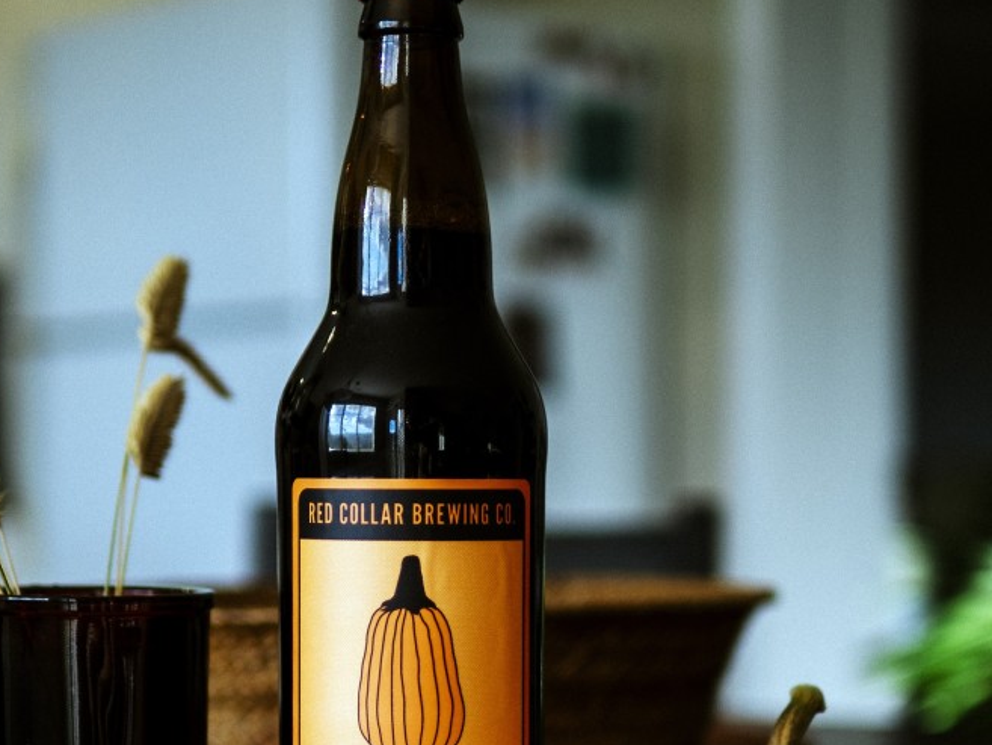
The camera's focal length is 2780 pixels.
What's the range from the camera to the dark glass vase?
Answer:
0.822 m, roughly.
Looking at this photo, is the dark brown glass bottle at (408, 573) or the woven basket at (589, 701) farther from where the picture was taken?
Answer:
The woven basket.
For the log: distance between the woven basket at (589, 701) and the dark glass vase at (88, 712)?
Answer:
Straight line: 0.292 m.
